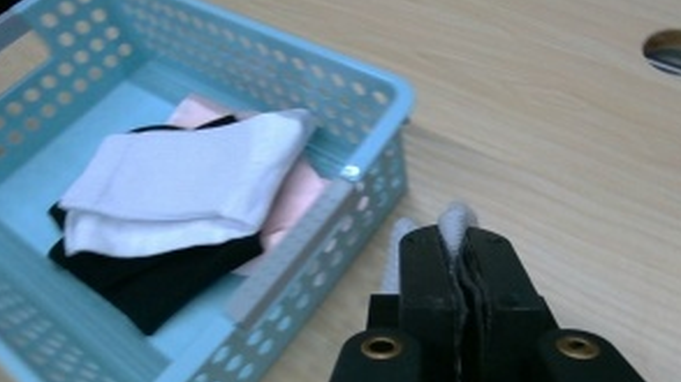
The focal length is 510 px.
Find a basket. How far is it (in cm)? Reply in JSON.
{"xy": [142, 45], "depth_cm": 40.2}
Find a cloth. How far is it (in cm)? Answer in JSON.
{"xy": [174, 191], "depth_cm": 30.0}
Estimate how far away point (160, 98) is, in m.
0.393
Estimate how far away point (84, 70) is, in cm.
37.9
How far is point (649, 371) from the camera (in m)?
0.253
